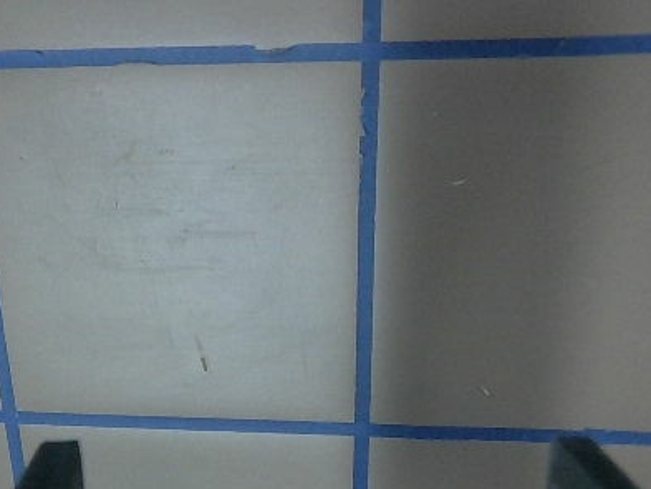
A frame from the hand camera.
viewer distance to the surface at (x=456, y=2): 42.1 centimetres
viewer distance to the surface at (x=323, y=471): 52.0 centimetres
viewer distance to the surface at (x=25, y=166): 45.7 centimetres
